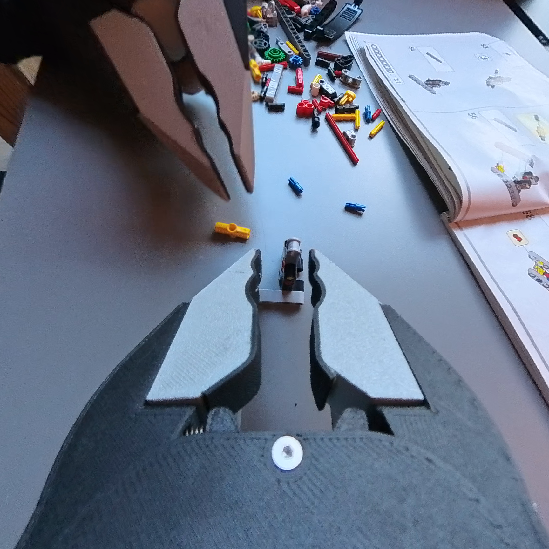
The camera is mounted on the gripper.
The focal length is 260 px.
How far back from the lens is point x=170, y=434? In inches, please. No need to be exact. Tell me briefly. Point x=170, y=434 appears at a camera distance of 2 in.
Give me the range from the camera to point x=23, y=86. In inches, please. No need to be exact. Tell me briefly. Along the camera's viewing axis, point x=23, y=86 is 29 in out.
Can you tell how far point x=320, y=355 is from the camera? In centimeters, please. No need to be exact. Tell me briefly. The range from the camera to point x=320, y=355 is 7 cm.
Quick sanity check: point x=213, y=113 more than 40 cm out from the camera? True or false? false
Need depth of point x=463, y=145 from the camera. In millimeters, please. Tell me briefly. Point x=463, y=145 has a depth from the camera of 208 mm.
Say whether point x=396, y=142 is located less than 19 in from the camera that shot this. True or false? true
